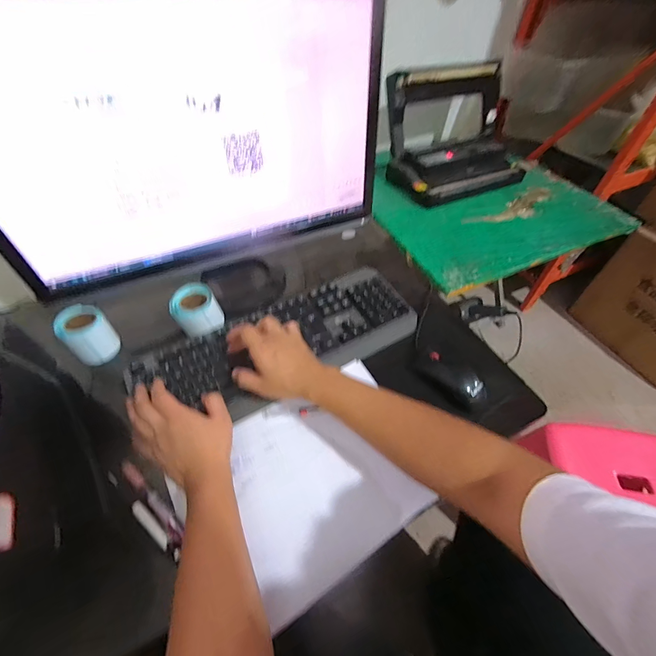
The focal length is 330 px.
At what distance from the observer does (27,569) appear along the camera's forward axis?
10.71 inches

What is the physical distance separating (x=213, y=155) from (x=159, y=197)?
0.093 m

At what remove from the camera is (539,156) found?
3.539 ft

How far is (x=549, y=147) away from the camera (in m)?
1.037

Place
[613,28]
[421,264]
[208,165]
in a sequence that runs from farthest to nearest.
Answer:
[613,28], [421,264], [208,165]

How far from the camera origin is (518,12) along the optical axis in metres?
0.931

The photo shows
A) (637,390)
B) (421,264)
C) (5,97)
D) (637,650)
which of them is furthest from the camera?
(637,390)

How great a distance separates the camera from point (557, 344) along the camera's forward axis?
121.6 centimetres

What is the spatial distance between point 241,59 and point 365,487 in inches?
20.74

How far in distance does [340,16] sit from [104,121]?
1.021ft

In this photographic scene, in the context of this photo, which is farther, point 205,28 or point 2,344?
point 205,28

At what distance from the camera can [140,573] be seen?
13.56 inches

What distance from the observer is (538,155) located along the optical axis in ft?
3.541

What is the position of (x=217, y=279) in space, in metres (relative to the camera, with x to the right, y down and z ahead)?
(-0.204, -0.088, 0.610)

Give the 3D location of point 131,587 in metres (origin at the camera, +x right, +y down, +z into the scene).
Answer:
(-0.202, 0.267, 0.336)

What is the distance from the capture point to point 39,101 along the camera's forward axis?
34.8 centimetres

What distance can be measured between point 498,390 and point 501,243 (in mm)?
469

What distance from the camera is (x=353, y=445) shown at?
42.0 centimetres

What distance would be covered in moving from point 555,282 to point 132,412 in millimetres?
1383

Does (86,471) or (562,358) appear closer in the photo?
(86,471)

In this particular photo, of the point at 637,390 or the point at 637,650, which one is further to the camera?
the point at 637,390

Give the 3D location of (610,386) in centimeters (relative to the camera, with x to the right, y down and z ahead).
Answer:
(97.7, 20.3, 111.6)

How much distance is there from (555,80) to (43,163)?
3.978ft
